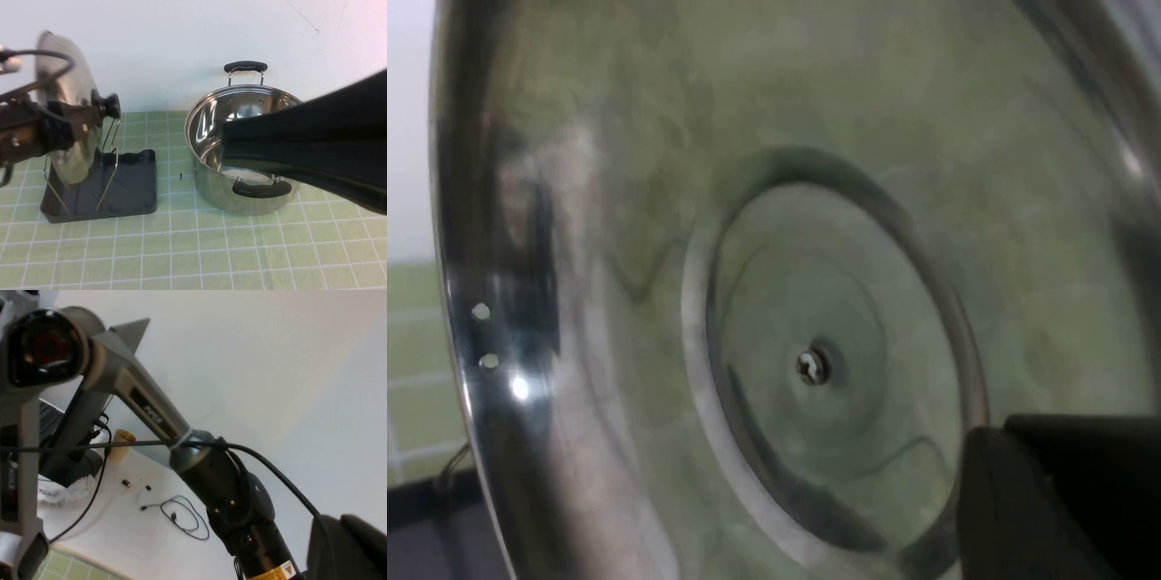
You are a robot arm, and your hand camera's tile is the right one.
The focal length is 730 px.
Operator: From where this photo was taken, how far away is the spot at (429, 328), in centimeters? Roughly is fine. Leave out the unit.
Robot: 41
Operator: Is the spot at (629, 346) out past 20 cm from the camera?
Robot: Yep.
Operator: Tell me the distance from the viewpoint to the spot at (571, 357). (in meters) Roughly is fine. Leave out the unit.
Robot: 0.24
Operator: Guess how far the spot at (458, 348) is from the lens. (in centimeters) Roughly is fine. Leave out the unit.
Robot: 23
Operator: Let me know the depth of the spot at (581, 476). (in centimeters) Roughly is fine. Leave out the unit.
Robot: 24
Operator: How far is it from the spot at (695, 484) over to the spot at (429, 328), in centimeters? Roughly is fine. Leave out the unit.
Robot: 25
